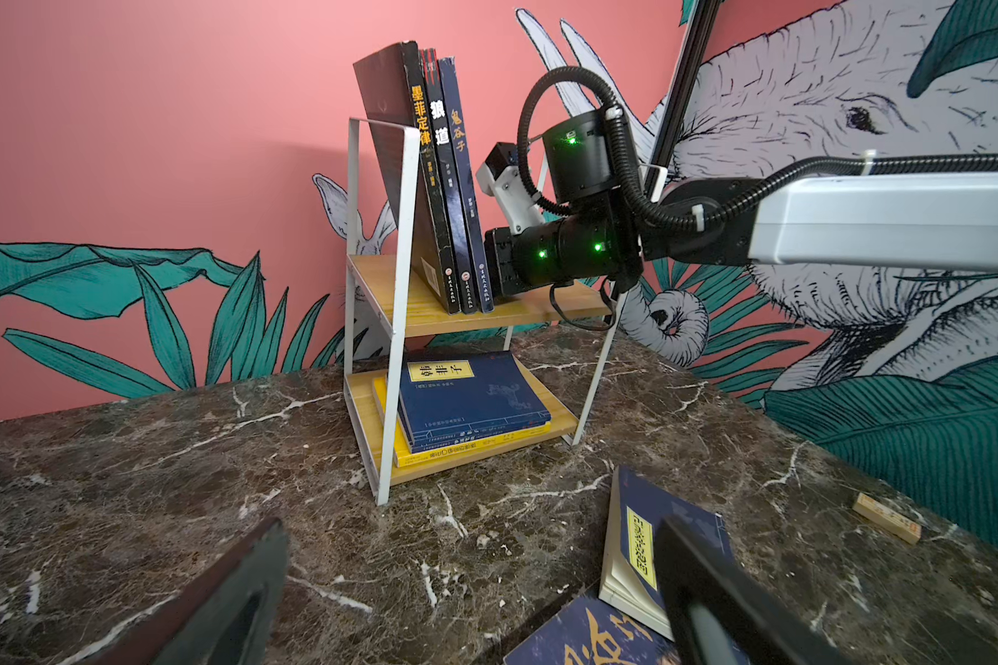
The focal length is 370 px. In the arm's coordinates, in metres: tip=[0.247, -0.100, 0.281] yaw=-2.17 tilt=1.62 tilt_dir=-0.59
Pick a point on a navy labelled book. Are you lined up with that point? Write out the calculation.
Navy labelled book: pixel (465, 397)
Going straight down, the gripper lands: below the image
Offset right in the image ≈ 0.026 m
Offset up in the image ≈ 0.342 m
Image right, in the arm's axes = (cos(yaw), sin(yaw)) = (cos(-2.17), sin(-2.17)) = (-0.564, -0.826)
Image up, in the arm's axes = (-sin(yaw), cos(yaw)) = (0.826, -0.564)
Move = offset right · image right + offset up · image up = 0.026 · (-0.564, -0.826) + 0.342 · (0.826, -0.564) = (0.268, -0.214) m
Target = tip + move = (0.247, -0.100) + (0.268, -0.214) = (0.515, -0.314) m
Length of the move = √(0.268² + (-0.214)²) = 0.343 m
Lined up (within 0.02 m)? 0.343 ≥ 0.02, so no
